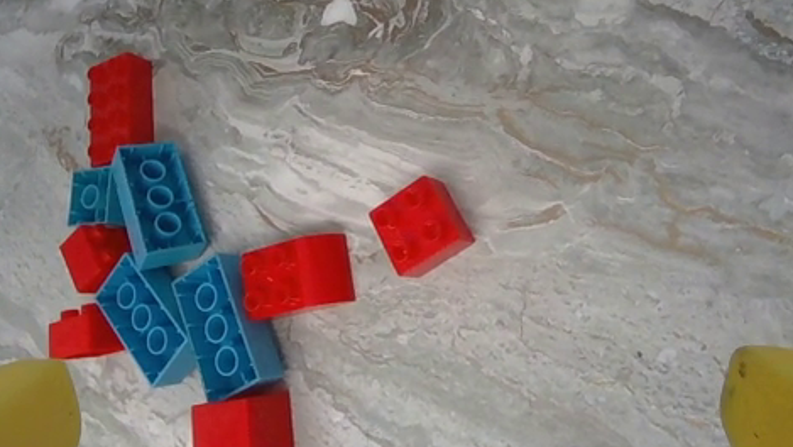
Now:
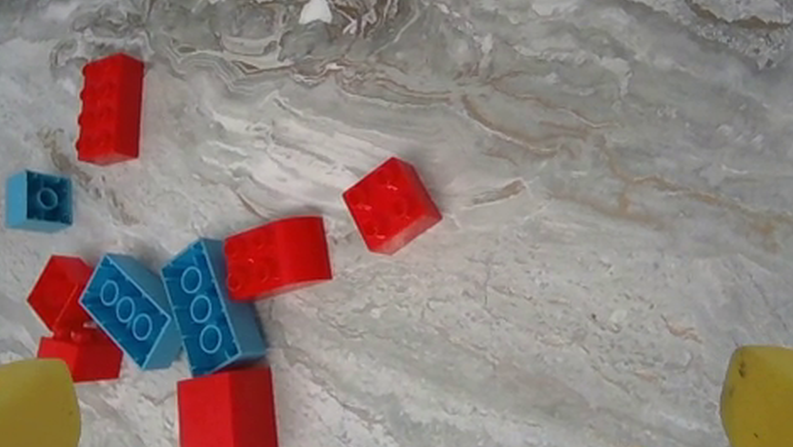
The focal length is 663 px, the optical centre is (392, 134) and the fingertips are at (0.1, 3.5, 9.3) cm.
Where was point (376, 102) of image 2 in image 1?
[404, 113]
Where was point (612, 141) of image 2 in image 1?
[663, 166]
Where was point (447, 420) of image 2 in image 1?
out of view
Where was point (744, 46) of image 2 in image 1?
out of view
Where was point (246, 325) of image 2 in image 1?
[263, 347]
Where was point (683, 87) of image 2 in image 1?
[743, 110]
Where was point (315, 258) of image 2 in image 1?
[338, 279]
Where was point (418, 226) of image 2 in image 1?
[449, 249]
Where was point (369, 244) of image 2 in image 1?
[397, 268]
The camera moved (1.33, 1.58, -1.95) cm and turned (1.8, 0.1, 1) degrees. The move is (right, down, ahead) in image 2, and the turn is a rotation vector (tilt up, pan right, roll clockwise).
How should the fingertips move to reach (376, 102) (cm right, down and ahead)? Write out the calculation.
In image 1: (404, 113)
Lens distortion: small
Without the rotation = (404, 113) rotated by (-1.8, -0.1, -1) degrees = (403, 134)
Parallax in y = 134 - 102 = 32 px
Pixels from centre = 134 - 134 = 0 px
Depth = (focal length * move down - pixels from centre * move ahead) / parallax = (663 * 1.58 - 0 * (-1.95)) / 32 = (1047.54 - 0) / 32 = 1047.54 / 32 = 32.7 cm
Right of the camera = (x - centre x) * depth / focal length = (376 - 392) * 32.7 / 663 = -0.8 cm
Down from the camera = (y - centre y) * depth / focal length = (102 - 134) * 32.7 / 663 = -1.6 cm
Offset = (right, down, depth) - fingertips = (-0.8, -1.6, 32.7) - (0.1, 3.5, 9.3) = (-0.9, -5.1, 23.4) cm
Between the fingers? no
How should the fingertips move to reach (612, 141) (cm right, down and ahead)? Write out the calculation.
In image 1: (663, 166)
Lens distortion: small
Without the rotation = (663, 166) rotated by (-1.8, -0.1, -1) degrees = (663, 182)
Parallax in x = 663 - 612 = 51 px
Pixels from centre = 663 - 392 = 271 px
Depth = (focal length * move right - pixels from centre * move ahead) / parallax = (663 * 1.33 - 271 * (-1.95)) / 51 = (881.79 - (-528.45)) / 51 = 1410.24 / 51 = 27.7 cm
Right of the camera = (x - centre x) * depth / focal length = (612 - 392) * 27.7 / 663 = 9.2 cm
Down from the camera = (y - centre y) * depth / focal length = (141 - 134) * 27.7 / 663 = 0.3 cm
Offset = (right, down, depth) - fingertips = (9.2, 0.3, 27.7) - (0.1, 3.5, 9.3) = (9.1, -3.2, 18.4) cm
Between the fingers? no
